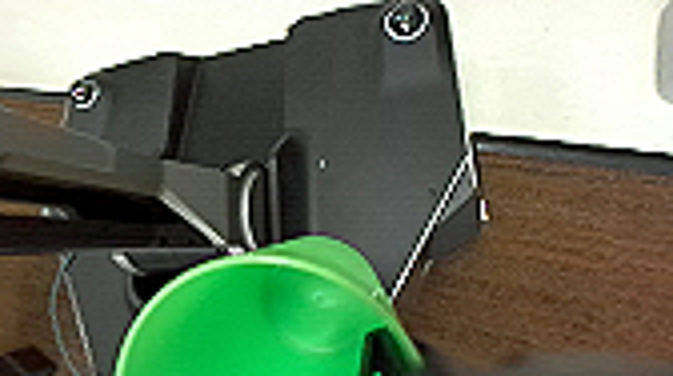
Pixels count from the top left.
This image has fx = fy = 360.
Determine the additional camera distance of the spot at pixel (218, 58) over the spot at pixel (378, 222). Give it in millimeters.
=> 201
Can you tell how far the spot at pixel (530, 198) is from the camera, in millimeters?
=> 645
depth from camera for the spot at pixel (150, 110)
Give it in millimeters.
=> 569
Let me know the depth of the spot at pixel (314, 222). Give it in millimeters.
=> 431
